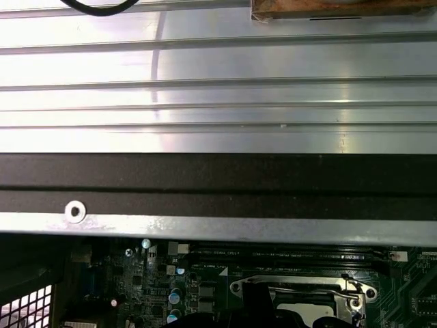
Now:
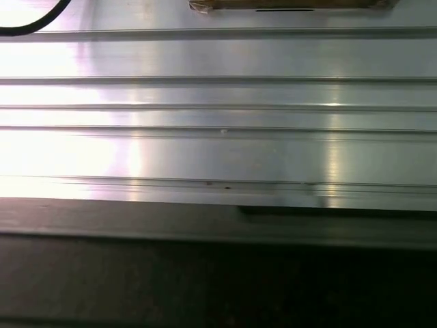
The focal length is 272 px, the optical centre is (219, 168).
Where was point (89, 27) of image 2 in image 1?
[162, 37]
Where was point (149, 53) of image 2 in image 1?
[214, 59]
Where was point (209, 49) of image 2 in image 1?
[266, 54]
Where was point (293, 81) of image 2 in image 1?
[340, 81]
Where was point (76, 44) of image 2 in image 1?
[152, 52]
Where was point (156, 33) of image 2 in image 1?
[220, 41]
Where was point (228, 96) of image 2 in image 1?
[283, 95]
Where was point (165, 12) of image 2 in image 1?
[227, 23]
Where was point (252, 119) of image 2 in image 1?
[304, 115]
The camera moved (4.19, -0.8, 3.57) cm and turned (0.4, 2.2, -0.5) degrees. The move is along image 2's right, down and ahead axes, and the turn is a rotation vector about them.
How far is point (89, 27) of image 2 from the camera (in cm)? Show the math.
Same point in image 1: (162, 37)
Lens distortion: small
Without the rotation = (162, 37) rotated by (-0.4, -2.2, 0.5) degrees = (152, 38)
Parallax in x = 152 - 89 = 63 px
Pixels from centre = 152 - 219 = -67 px
Depth = (focal length * move right - pixels from centre * move ahead) / parallax = (272 * 4.19 - (-67) * 3.57) / 63 = (1139.68 - (-239.19)) / 63 = 1378.87 / 63 = 21.9 cm
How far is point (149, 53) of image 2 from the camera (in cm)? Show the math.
Same point in image 1: (214, 59)
Lens distortion: small
Without the rotation = (214, 59) rotated by (-0.4, -2.2, 0.5) degrees = (205, 61)
Parallax in x = 205 - 149 = 56 px
Pixels from centre = 205 - 219 = -14 px
Depth = (focal length * move right - pixels from centre * move ahead) / parallax = (272 * 4.19 - (-14) * 3.57) / 56 = (1139.68 - (-49.98)) / 56 = 1189.66 / 56 = 21.2 cm
